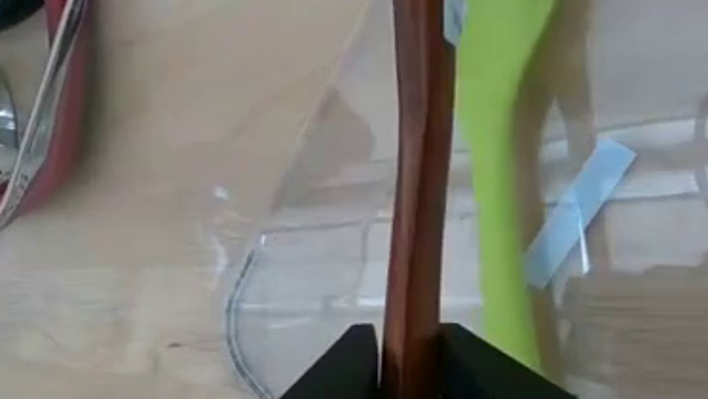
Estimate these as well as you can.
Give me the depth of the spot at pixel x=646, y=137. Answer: Looks like 15.0 cm.
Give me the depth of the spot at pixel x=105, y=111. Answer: Looks like 28.6 cm.
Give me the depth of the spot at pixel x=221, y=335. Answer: Looks like 23.3 cm.
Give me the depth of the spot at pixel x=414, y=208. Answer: Looks like 9.8 cm.
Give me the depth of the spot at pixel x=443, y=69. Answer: Looks like 10.3 cm.
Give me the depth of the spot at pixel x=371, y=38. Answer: Looks like 20.1 cm.
